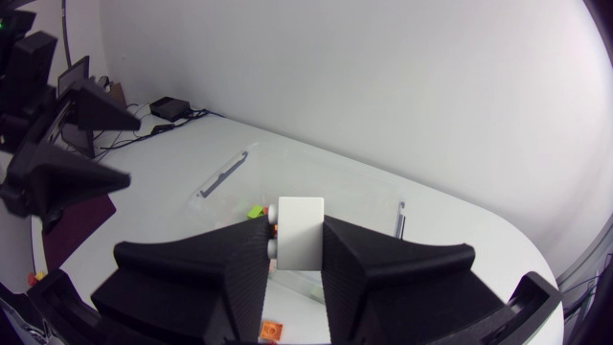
Question: Tell me the distance between the camera and the spot at 140,165. I need it in cm. No need to be exact.
Answer: 61 centimeters

Question: Give the pixel coordinates of the white brick.
Answer: 299,220

